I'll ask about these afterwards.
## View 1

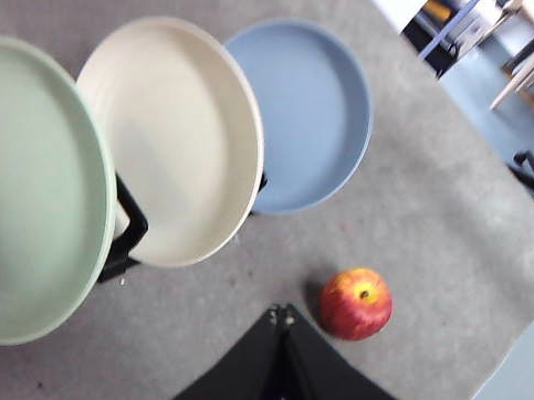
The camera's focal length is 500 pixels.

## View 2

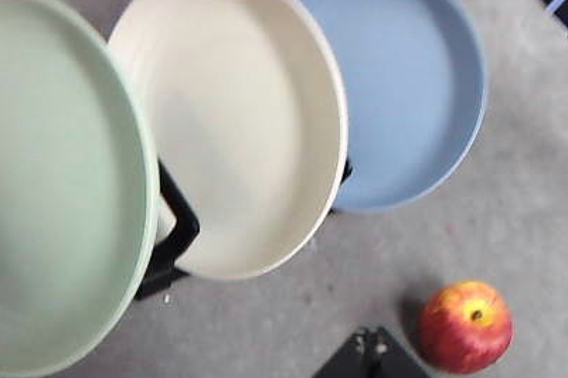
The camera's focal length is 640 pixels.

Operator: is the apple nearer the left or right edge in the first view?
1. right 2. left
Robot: 1. right
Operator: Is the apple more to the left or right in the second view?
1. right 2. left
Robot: 1. right
